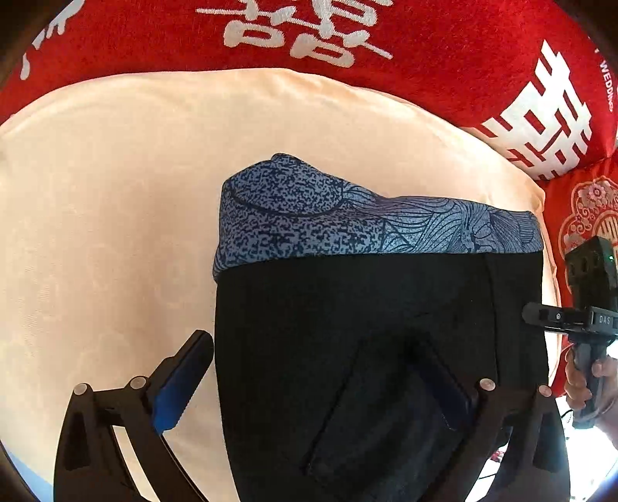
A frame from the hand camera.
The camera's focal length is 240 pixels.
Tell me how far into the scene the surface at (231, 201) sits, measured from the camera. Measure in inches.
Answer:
The surface at (231, 201) sits about 3.3 in away.
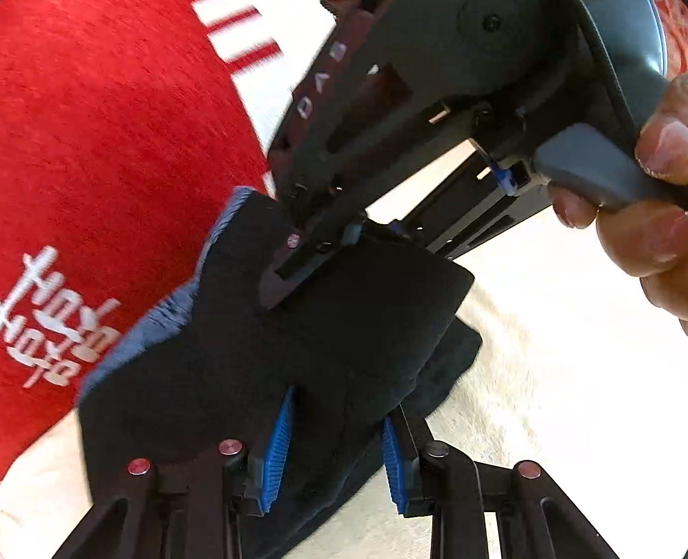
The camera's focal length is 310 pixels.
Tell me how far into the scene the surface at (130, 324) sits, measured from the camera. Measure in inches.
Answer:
The surface at (130, 324) sits about 10.4 in away.
